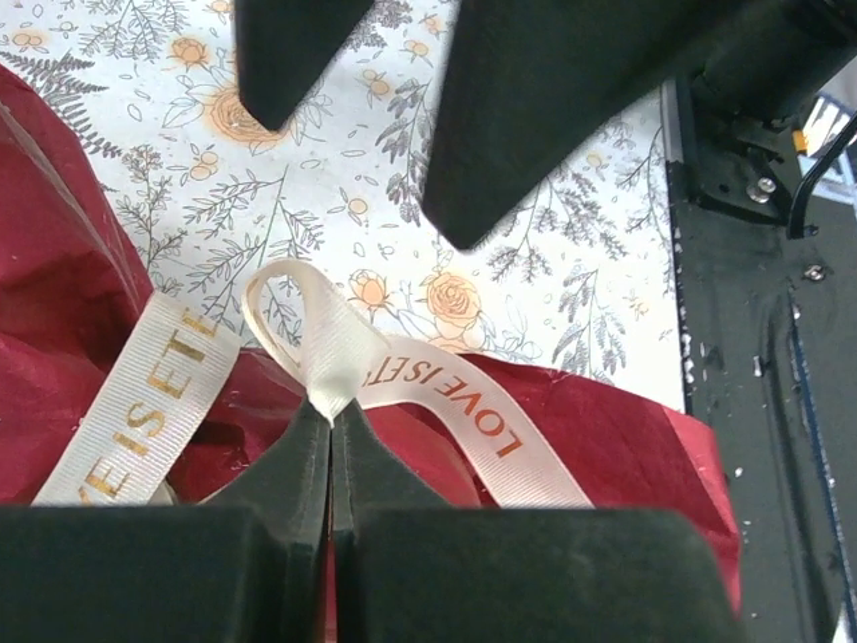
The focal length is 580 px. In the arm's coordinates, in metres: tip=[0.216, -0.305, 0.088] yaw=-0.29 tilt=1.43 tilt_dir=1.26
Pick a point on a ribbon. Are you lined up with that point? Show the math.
Ribbon: at (336, 355)
Where the gripper would land if lowered straight down: (335, 400)
Offset right in the picture ≈ -0.005 m
Offset up in the picture ≈ -0.002 m
Picture right, in the arm's axes = (cos(yaw), sin(yaw)) = (cos(-0.29), sin(-0.29)) = (0.958, -0.286)
Picture up, in the arm's axes = (-sin(yaw), cos(yaw)) = (0.286, 0.958)
Move = offset right * picture right + offset up * picture up = -0.005 * (0.958, -0.286) + (-0.002) * (0.286, 0.958) = (-0.005, 0.000) m
Goal = tip + move = (0.216, -0.305) + (-0.005, 0.000) = (0.211, -0.305) m
Length of the move = sqrt((-0.005)^2 + 0.000^2) = 0.005 m
Lined up (within 0.02 m)? 0.005 < 0.02, so yes
